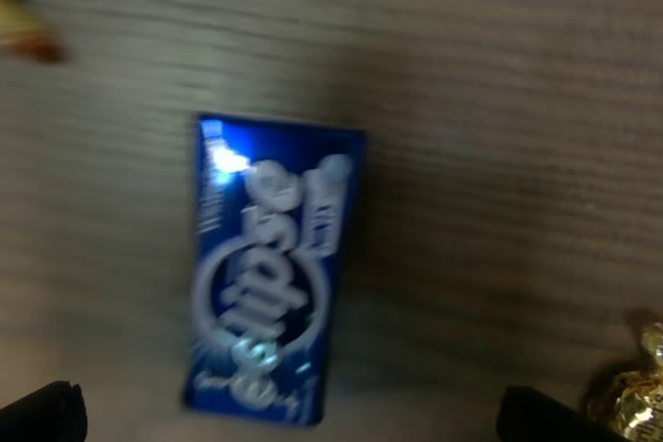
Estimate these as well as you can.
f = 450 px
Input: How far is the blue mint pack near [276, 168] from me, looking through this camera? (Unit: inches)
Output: approximately 3.9 inches
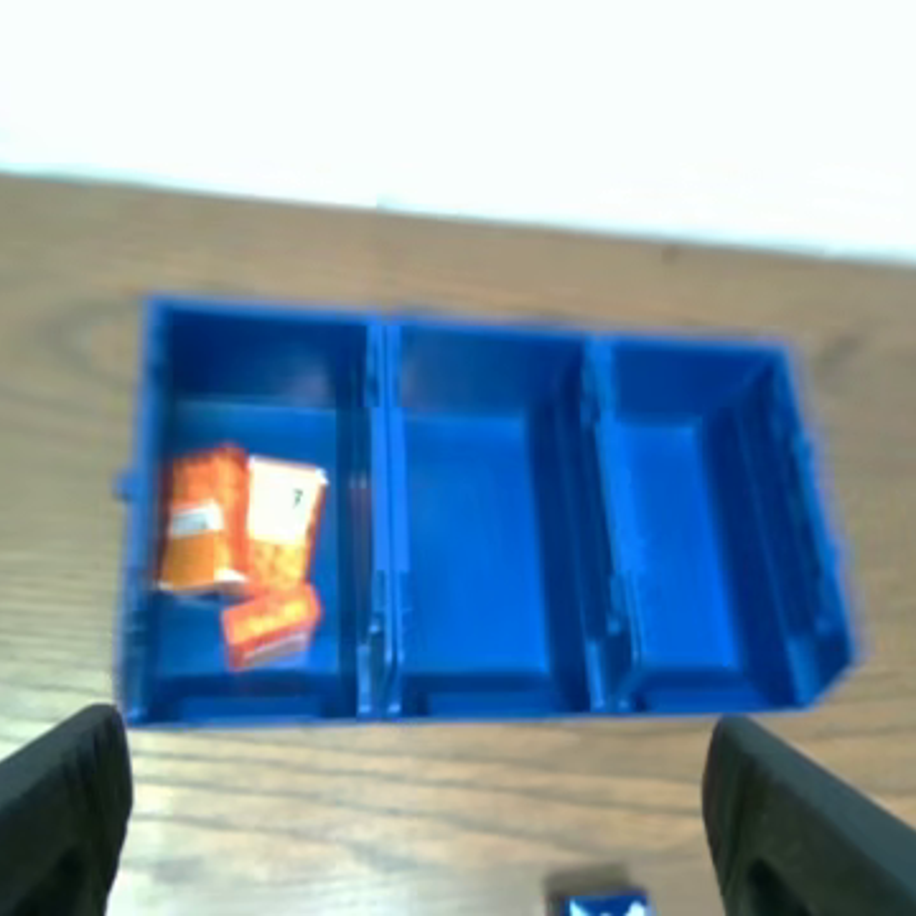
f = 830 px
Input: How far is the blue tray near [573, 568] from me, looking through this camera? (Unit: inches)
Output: approximately 14.9 inches
